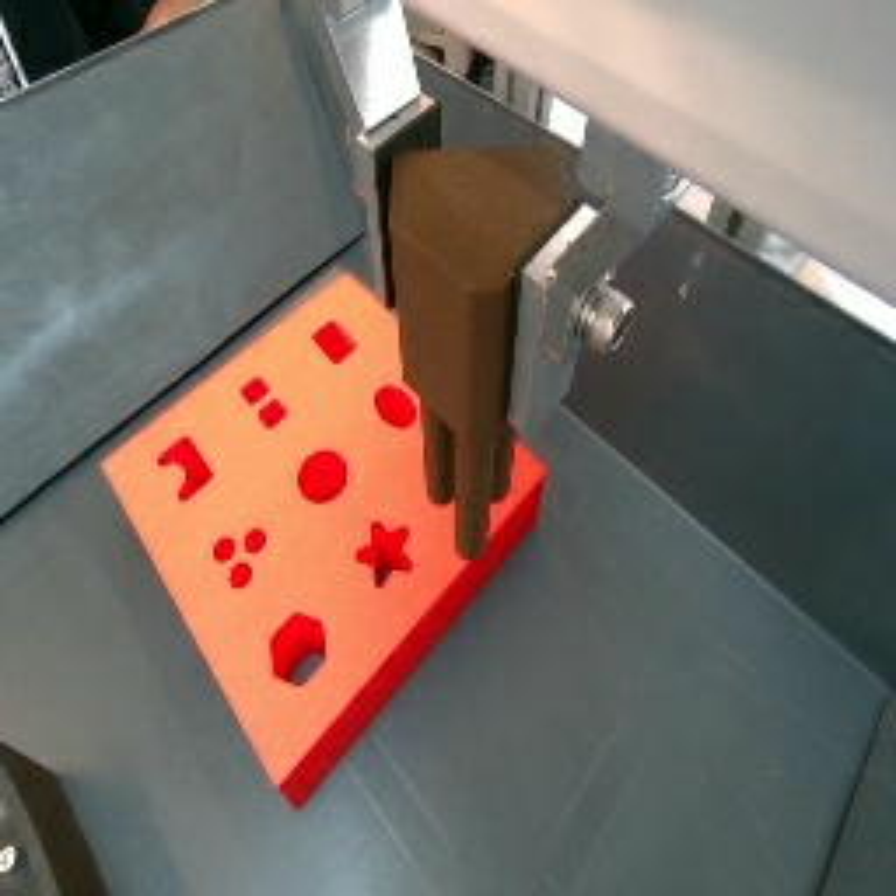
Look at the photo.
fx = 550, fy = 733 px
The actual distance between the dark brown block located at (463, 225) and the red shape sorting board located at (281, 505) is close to 29 cm.
